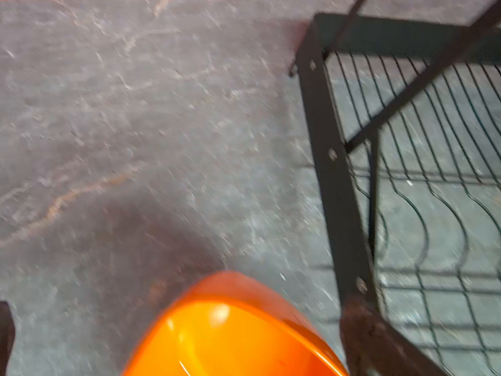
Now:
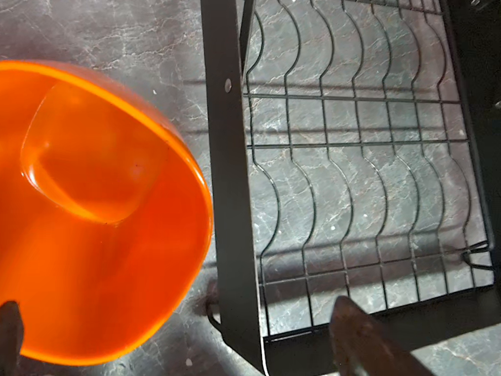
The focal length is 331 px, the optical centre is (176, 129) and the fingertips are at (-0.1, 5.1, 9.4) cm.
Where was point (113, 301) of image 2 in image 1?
out of view
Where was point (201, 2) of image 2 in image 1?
[320, 192]
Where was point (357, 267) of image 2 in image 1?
out of view
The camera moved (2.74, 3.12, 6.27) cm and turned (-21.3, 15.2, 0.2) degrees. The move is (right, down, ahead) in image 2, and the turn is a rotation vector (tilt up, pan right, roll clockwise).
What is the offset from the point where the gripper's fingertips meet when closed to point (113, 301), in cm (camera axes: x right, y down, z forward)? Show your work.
Match in image 1: out of view, so can't triangulate
Estimated depth ≈ 15.9 cm
Right of the camera ≈ -3.0 cm
Down from the camera ≈ 7.7 cm
From the fingertips = (right, down, depth) − fingertips = (-3.0, 7.7, 15.9) − (-0.1, 5.1, 9.4) = (-2.9, 2.6, 6.5) cm
If I closed now, would that point be between the fingertips? no
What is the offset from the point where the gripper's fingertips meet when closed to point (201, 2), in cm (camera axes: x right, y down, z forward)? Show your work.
Match in image 1: (320, 192)
Lens distortion: small, but non-square pixels can throw off triangulation
Estimated depth ≈ 25.1 cm
Right of the camera ≈ 1.9 cm
Down from the camera ≈ -9.0 cm
From the fingertips = (right, down, depth) − fingertips = (1.9, -9.0, 25.1) − (-0.1, 5.1, 9.4) = (2.0, -14.1, 15.7) cm
If I closed now, would that point be between the fingertips? no
